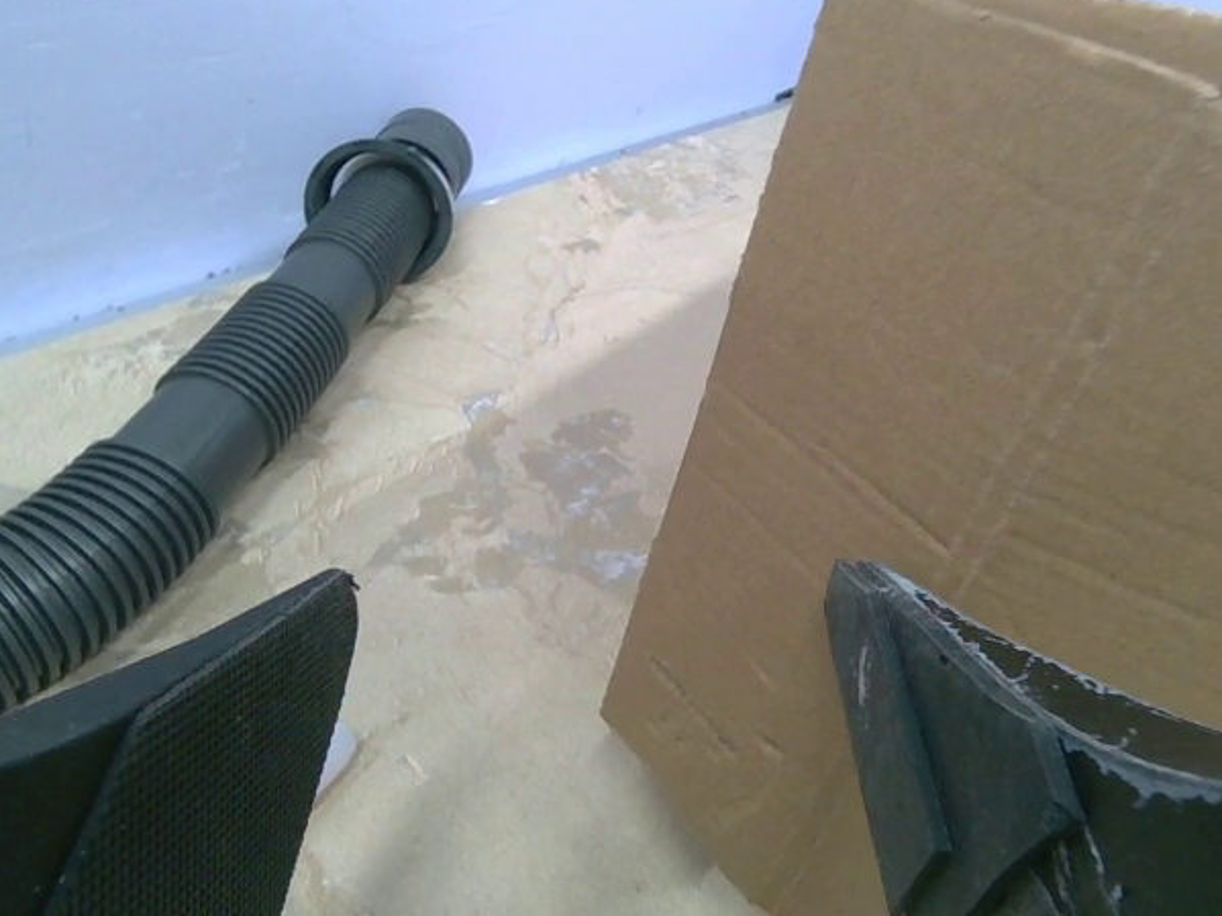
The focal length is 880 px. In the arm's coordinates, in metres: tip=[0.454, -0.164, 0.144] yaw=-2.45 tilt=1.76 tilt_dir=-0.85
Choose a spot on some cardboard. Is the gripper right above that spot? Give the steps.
Cardboard: at (1108, 374)
Spot straight below the gripper: below the picture
Gap right in the picture: about 0.064 m
Gap up in the picture: about -0.004 m
Picture right, in the arm's axes = (cos(yaw), sin(yaw)) = (cos(-2.45), sin(-2.45)) = (-0.770, -0.638)
Picture up, in the arm's axes = (-sin(yaw), cos(yaw)) = (0.638, -0.770)
Move = gap right * picture right + gap up * picture up = 0.064 * (-0.770, -0.638) + (-0.004) * (0.638, -0.770) = (-0.052, -0.038) m
Target = tip + move = (0.454, -0.164) + (-0.052, -0.038) = (0.402, -0.202) m
Length of the move = sqrt((-0.052)^2 + (-0.038)^2) = 0.064 m
Lined up (within 0.02 m)? 0.064 >= 0.02, so no
